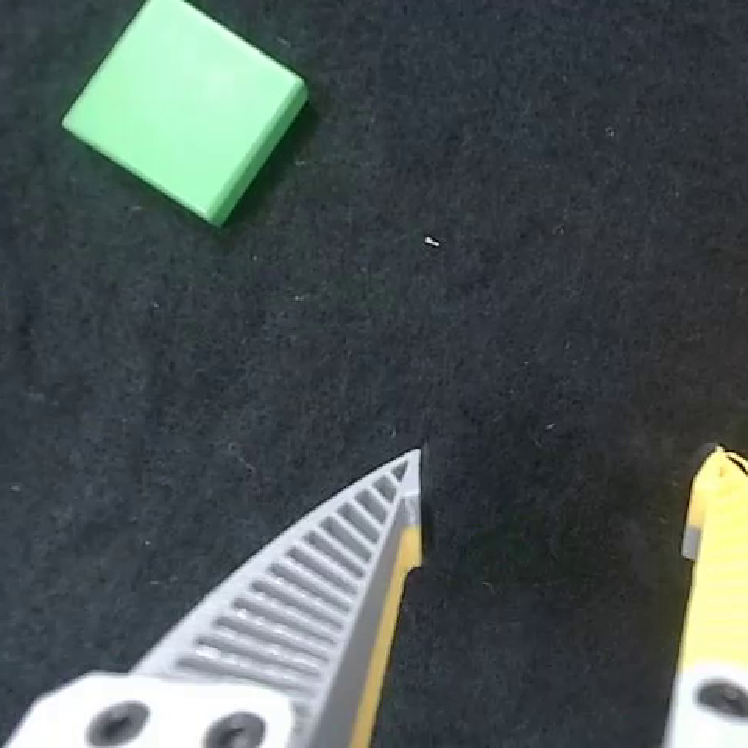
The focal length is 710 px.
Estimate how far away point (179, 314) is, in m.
0.15
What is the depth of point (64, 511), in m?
0.15
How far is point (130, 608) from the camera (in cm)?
14.8
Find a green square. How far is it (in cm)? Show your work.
Location: (184, 105)
Edges: (108, 53), (267, 159)
Span in the image = √((267 − 108)² + (159 − 53)²) = 191 px
Physical span ≈ 3.8 cm
Distance from the camera = focal length × physical span / span in the image = 710 × 3.8 / 191 = 14.1 cm
